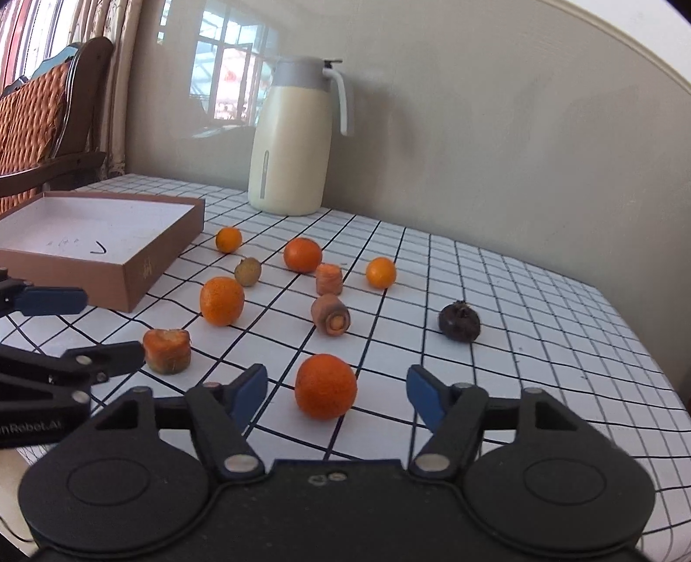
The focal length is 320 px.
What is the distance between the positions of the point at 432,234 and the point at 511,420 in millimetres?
574

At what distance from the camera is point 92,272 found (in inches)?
8.54

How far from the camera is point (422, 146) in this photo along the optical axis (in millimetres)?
561

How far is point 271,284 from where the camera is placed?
32.9 cm

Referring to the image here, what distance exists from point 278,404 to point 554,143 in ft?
2.067

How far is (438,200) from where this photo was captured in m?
0.593

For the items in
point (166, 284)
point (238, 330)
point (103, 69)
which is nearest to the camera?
point (238, 330)

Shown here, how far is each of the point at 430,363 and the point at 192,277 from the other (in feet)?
0.809

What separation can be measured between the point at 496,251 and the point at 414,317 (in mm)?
375

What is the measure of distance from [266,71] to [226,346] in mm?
599

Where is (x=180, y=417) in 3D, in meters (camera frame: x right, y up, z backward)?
(-0.045, -0.037, -0.076)

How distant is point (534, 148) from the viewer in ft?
1.647

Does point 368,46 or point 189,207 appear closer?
point 189,207

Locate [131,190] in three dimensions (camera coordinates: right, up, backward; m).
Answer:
(-0.452, 0.197, -0.562)

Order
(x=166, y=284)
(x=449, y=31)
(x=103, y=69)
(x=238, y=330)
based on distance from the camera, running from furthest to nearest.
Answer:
(x=103, y=69) → (x=449, y=31) → (x=166, y=284) → (x=238, y=330)

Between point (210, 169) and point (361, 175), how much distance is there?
1.170 ft

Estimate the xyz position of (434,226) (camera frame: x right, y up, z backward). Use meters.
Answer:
(0.174, 0.106, -0.614)

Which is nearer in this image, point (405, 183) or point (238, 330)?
point (238, 330)

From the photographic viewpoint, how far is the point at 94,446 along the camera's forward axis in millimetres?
47

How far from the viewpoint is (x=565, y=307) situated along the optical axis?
417 millimetres

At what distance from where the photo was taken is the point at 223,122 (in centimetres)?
63.3

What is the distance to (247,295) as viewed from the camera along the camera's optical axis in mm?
301

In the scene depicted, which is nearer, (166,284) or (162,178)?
(166,284)
